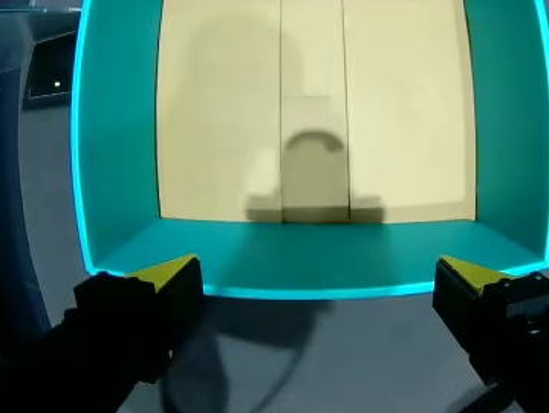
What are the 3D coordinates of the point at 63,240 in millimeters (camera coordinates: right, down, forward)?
(-316, 67, 409)

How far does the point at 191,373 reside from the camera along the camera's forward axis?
16.42 inches

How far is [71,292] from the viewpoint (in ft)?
1.400

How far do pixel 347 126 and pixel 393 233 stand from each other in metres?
0.117

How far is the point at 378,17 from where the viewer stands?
0.285 m

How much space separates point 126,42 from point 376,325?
413 millimetres

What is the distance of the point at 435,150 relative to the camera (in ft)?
1.002

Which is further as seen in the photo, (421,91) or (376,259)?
(421,91)

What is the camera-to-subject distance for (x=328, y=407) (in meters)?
0.399

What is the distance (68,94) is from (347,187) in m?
0.387

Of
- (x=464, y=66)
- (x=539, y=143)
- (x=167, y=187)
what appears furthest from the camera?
(x=167, y=187)

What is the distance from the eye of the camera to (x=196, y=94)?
330 mm

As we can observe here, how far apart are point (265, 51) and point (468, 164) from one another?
0.826ft

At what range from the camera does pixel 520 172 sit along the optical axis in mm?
215

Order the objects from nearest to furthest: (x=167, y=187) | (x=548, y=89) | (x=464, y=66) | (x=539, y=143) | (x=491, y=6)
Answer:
(x=548, y=89) < (x=539, y=143) < (x=491, y=6) < (x=464, y=66) < (x=167, y=187)

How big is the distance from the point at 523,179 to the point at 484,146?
80 millimetres

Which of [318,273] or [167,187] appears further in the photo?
[167,187]

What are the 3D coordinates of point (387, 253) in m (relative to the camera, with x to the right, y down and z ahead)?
(0.090, 0.040, 0.253)

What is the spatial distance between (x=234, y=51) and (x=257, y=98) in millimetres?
59

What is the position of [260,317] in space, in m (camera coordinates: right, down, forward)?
(-0.020, 0.135, 0.379)

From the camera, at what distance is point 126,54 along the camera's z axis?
27.0cm

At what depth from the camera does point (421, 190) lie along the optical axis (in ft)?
1.034

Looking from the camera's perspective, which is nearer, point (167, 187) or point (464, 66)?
point (464, 66)
